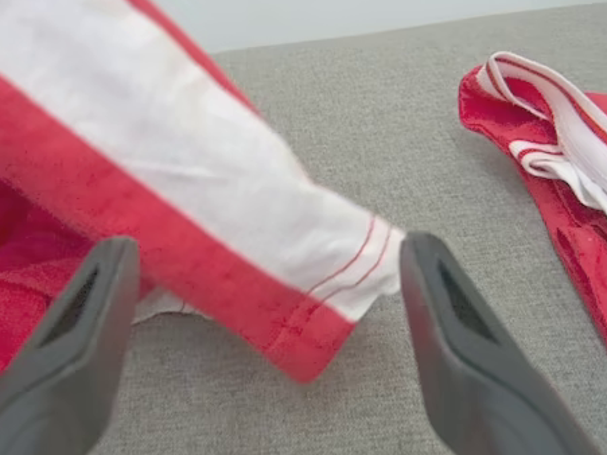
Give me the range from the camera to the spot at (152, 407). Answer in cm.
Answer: 21.8
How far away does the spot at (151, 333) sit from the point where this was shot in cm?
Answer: 24.2
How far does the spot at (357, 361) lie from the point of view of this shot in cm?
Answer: 22.5
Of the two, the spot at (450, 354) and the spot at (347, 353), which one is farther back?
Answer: spot at (347, 353)
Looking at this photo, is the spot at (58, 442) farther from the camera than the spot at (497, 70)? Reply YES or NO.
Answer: NO
